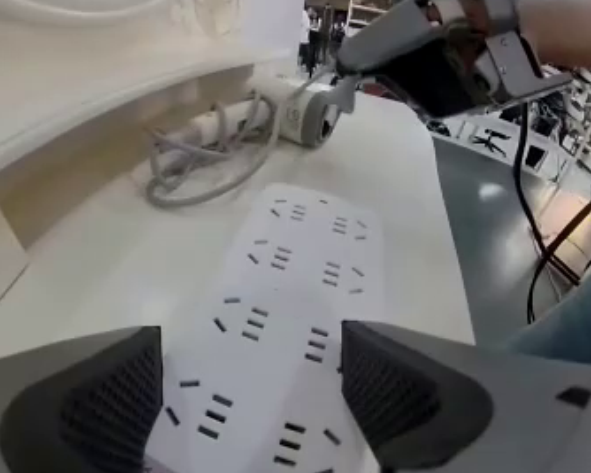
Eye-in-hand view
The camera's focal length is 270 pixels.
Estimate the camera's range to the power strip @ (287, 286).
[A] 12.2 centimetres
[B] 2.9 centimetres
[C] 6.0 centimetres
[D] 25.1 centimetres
A
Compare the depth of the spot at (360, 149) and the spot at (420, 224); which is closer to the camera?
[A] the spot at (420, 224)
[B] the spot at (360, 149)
A
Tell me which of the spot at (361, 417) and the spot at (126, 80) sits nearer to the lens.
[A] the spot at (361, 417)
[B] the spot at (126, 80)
A
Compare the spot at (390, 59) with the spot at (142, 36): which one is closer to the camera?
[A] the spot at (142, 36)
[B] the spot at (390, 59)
B
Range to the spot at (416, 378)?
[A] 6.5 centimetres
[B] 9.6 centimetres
A
